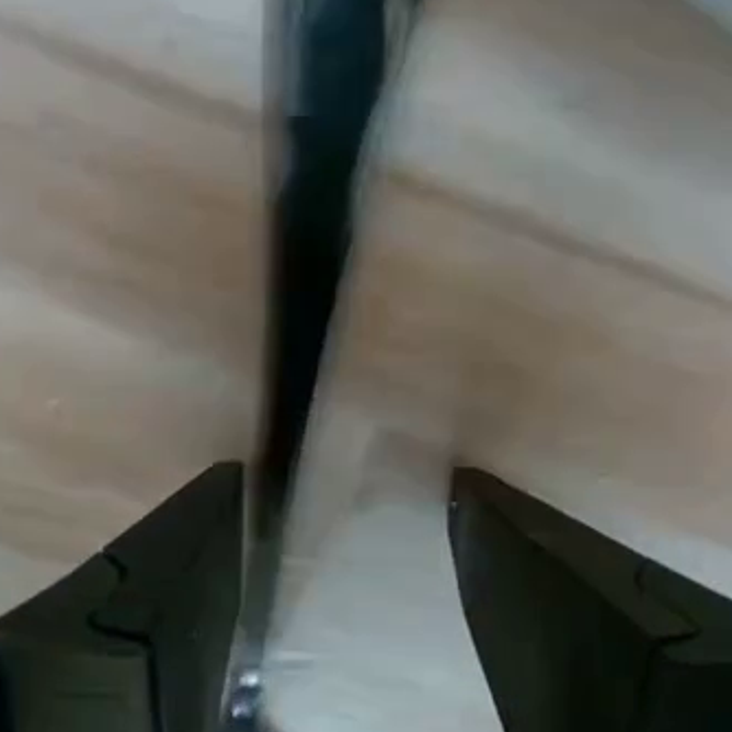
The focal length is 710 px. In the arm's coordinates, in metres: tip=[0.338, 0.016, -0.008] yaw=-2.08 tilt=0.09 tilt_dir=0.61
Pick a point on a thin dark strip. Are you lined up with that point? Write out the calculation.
Thin dark strip: pixel (316, 239)
Going straight down, the gripper lands at: (352, 488)
Offset right in the image ~ -0.006 m
Offset up in the image ~ 0.039 m
Image right, in the arm's axes = (cos(yaw), sin(yaw)) = (cos(-2.08), sin(-2.08)) = (-0.487, -0.873)
Image up, in the arm's axes = (-sin(yaw), cos(yaw)) = (0.873, -0.487)
Move = offset right * image right + offset up * image up = -0.006 * (-0.487, -0.873) + 0.039 * (0.873, -0.487) = (0.037, -0.014) m
Target = tip + move = (0.338, 0.016) + (0.037, -0.014) = (0.375, 0.002) m
Length of the move = sqrt(0.037**2 + (-0.014)**2) = 0.040 m
Lined up (within 0.02 m)? 0.040 >= 0.02, so no
